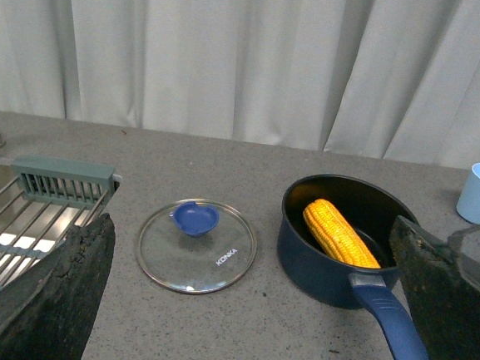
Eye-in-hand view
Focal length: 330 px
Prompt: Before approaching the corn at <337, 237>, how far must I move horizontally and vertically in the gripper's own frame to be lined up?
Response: To line the gripper up with the corn at <337, 237> in its own frame, it should move 0.137 meters to the right and 0.217 meters down.

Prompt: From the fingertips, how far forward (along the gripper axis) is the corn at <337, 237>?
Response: Around 0.234 meters forward.

